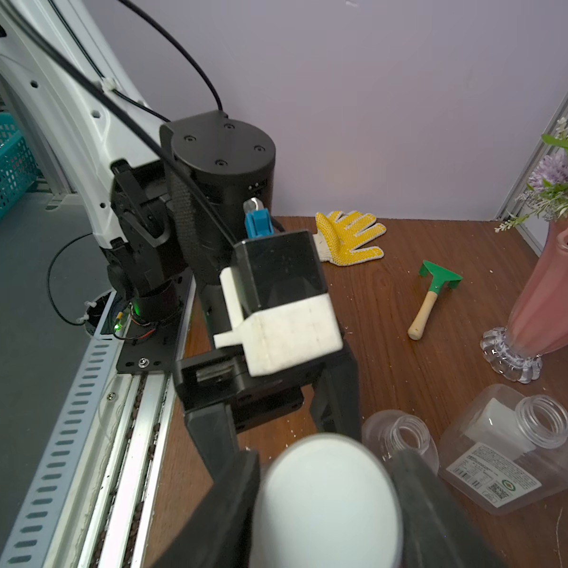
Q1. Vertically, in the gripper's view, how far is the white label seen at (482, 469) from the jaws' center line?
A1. Down: 0.216m

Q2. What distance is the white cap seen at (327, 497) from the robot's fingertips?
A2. ~0.013m

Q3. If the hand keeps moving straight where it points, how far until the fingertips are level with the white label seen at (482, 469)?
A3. ~0.154m

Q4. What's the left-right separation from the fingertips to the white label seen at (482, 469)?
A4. Right: 0.172m

